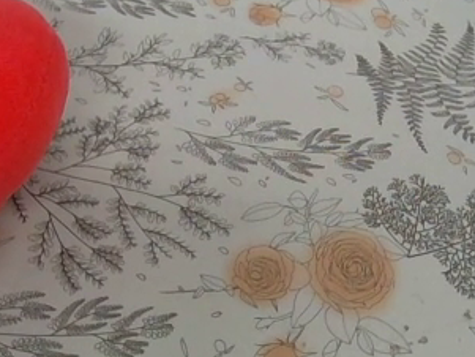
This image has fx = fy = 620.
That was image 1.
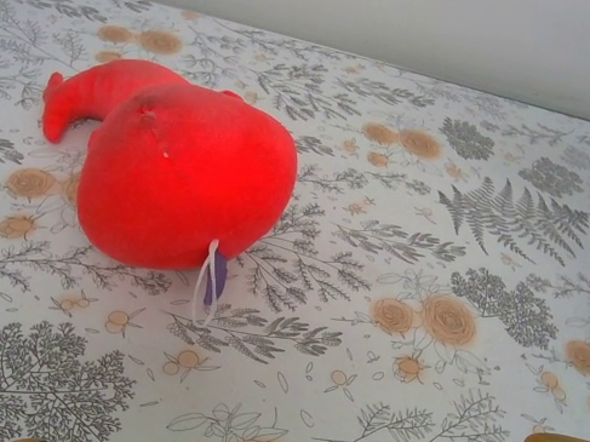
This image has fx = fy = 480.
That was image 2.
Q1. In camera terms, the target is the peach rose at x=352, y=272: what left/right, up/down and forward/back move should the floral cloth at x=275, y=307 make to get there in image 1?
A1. Right by 1.4 inches, up by 0.5 inches, forward by 0.6 inches.

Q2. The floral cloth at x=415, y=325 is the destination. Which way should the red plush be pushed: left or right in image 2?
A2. Right.

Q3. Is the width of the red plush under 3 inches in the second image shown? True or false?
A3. False.

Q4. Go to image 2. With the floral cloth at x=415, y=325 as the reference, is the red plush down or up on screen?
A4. Up.

